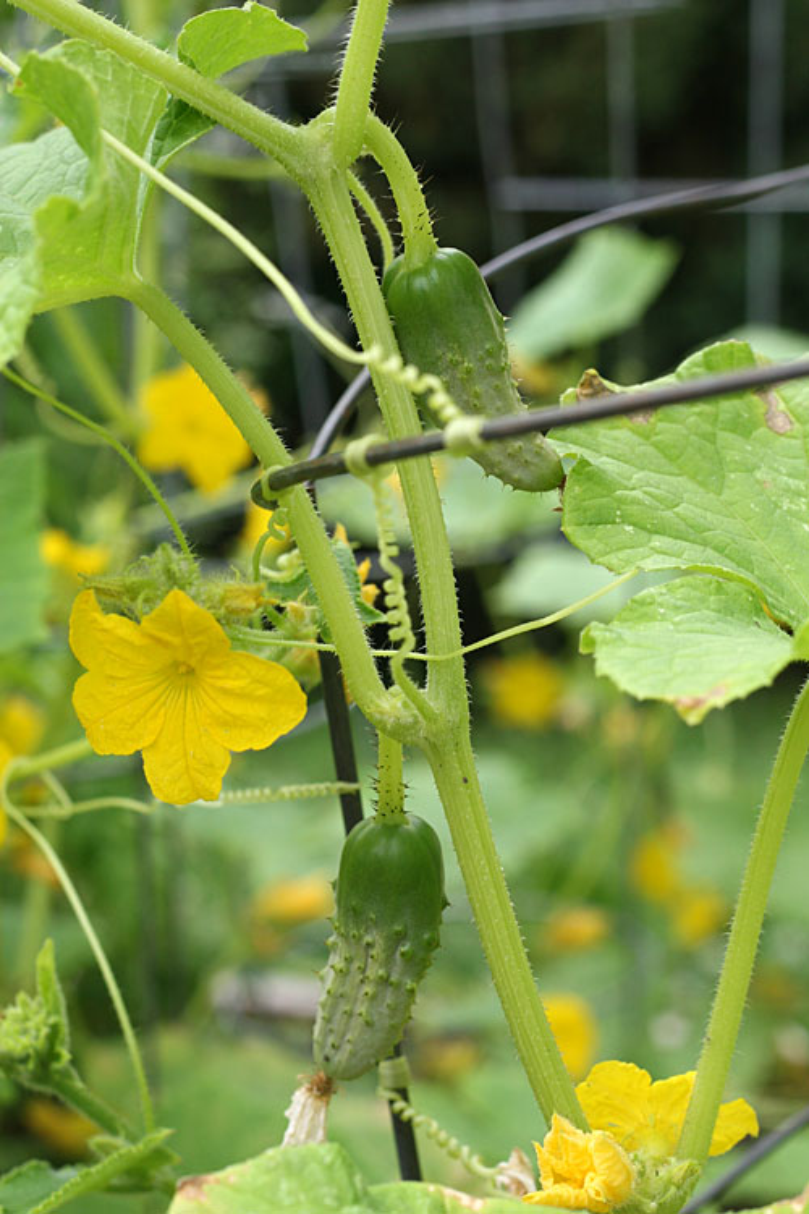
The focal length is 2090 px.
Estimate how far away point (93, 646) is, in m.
0.432
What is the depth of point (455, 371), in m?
0.418
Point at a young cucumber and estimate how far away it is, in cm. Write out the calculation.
Pixel: (379, 942)
Edges: (347, 1078), (408, 816)
Span in the image = √((408 − 347)² + (1078 − 816)²) = 269 px
True span ≈ 5.4 cm
Distance = focal length × true span ÷ span in the image = 2090 × 5.4 ÷ 269 = 42.0 cm
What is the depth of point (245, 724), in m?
0.434
